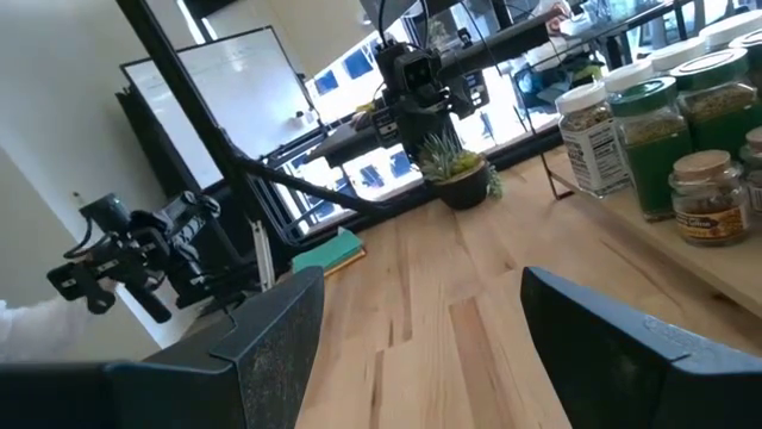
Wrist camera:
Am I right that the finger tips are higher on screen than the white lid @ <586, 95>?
no
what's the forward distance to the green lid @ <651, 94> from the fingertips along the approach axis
19.5 cm
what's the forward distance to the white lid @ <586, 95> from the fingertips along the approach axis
27.8 cm
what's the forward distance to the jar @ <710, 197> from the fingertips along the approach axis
14.6 cm
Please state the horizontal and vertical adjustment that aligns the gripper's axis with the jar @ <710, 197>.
right by 20.3 cm and down by 2.2 cm
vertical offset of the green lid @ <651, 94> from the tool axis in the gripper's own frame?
up by 4.0 cm
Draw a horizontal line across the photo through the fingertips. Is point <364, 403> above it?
no
